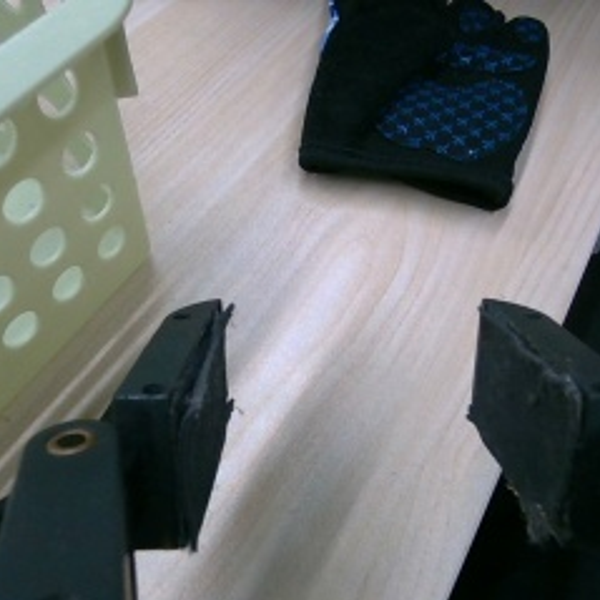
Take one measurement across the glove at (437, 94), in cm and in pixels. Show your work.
Physical size ≈ 7.7 cm
Opposite edges: (317, 69), (533, 115)
Size in pixels = √((533 − 317)² + (115 − 69)²) = 221 px
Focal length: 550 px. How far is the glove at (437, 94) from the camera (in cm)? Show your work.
Depth = focal length × physical size ÷ size in pixels = 550 × 7.7 ÷ 221 = 19.2 cm
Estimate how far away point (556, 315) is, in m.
0.160
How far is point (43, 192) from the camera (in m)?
0.106
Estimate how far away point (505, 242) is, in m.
0.173
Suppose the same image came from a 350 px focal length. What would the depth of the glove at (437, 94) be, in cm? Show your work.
Depth = focal length × physical size ÷ size in pixels = 350 × 7.7 ÷ 221 = 12.2 cm
